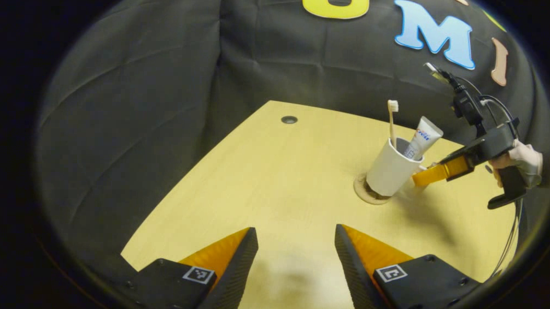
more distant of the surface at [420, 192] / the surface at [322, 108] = the surface at [322, 108]
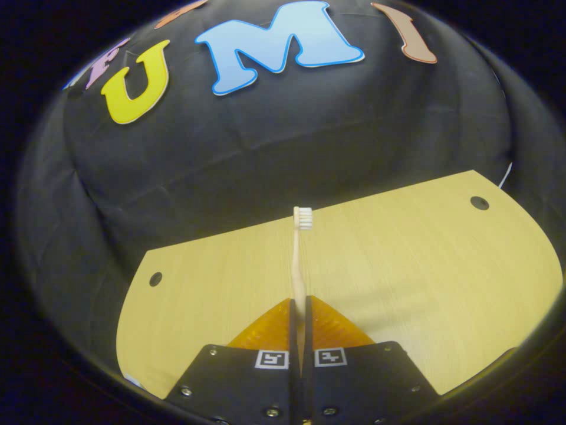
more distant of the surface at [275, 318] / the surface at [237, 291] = the surface at [237, 291]
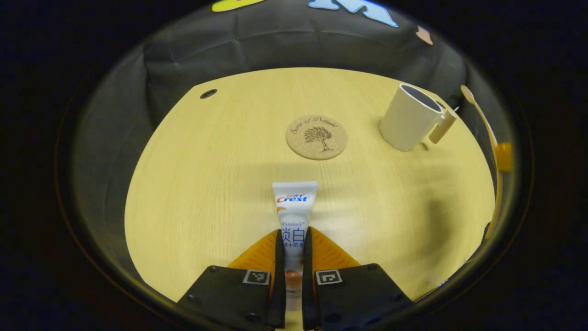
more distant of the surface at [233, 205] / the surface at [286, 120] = the surface at [286, 120]
